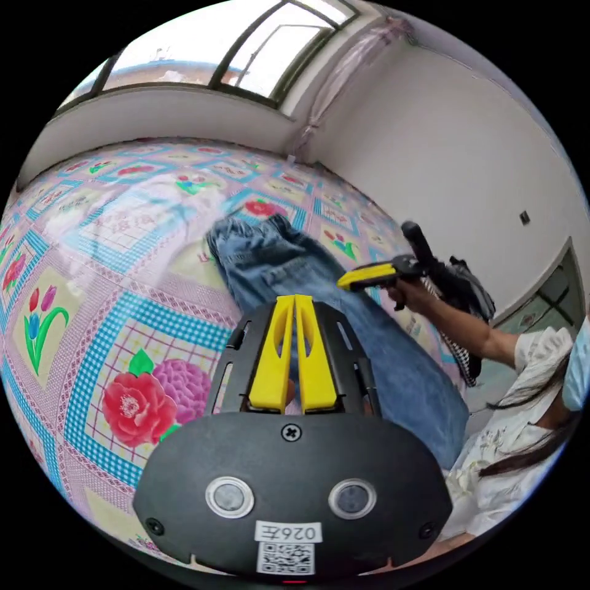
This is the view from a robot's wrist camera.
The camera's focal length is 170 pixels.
Depth to the surface at (213, 289), please. Roughly is fine.
Answer: Estimated at 27 centimeters.
How far does the camera sit from the surface at (235, 311)? Roughly is fine.
Answer: Roughly 26 centimeters.
Estimate the distance between the camera and the surface at (145, 348). Roughly is fine.
Answer: It's about 17 centimeters away.
how far between the surface at (269, 348) and the surface at (145, 348)
Roughly is fine.
Answer: 20 centimeters or so.
dist the surface at (159, 413) to the surface at (213, 289)? Roughly is fine.
Answer: I'd say 20 centimeters.
Of the two, the surface at (375, 283) and the surface at (159, 413), which is closest to the camera?
Answer: It's the surface at (159, 413).
distance from camera to the surface at (269, 348)? Roughly is fine.
Answer: Close to 8 centimeters.
Could you estimate how far the surface at (207, 234) is from the camera? Roughly is fine.
Answer: The camera is 31 centimeters from the surface at (207, 234).
